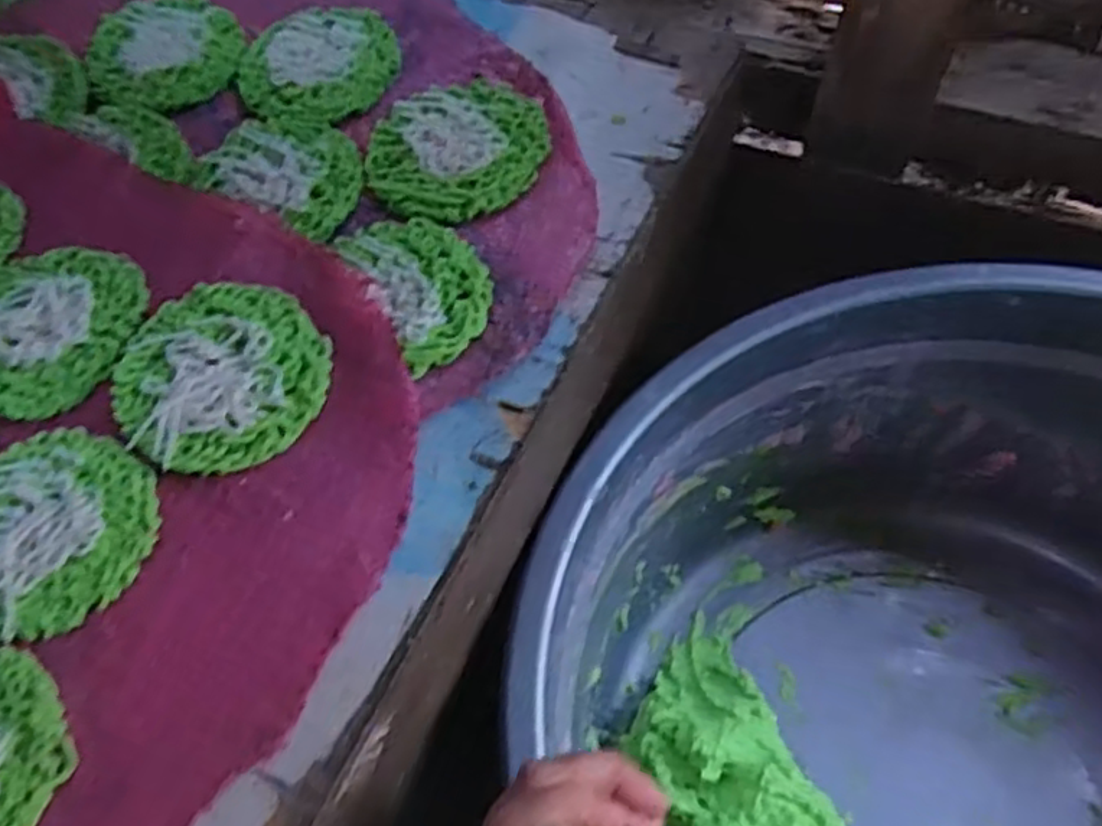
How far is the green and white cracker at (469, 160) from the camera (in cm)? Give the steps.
Opposite edges: (366, 151), (550, 151)
True size ≈ 8.2 cm
Apparent size = 550 − 366 = 184 px
Focal length ≈ 890 px
Depth = focal length × true size / apparent size = 890 × 8.2 / 184 = 39.7 cm
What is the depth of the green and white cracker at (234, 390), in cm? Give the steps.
Opposite edges: (110, 378), (330, 378)
True size ≈ 8.4 cm
Apparent size = 330 − 110 = 220 px
Depth = focal length × true size / apparent size = 890 × 8.4 / 220 = 34.0 cm
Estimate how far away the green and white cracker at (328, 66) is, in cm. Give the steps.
Opposite edges: (239, 66), (400, 66)
True size ≈ 7.9 cm
Apparent size = 400 − 239 = 161 px
Depth = focal length × true size / apparent size = 890 × 7.9 / 161 = 43.7 cm
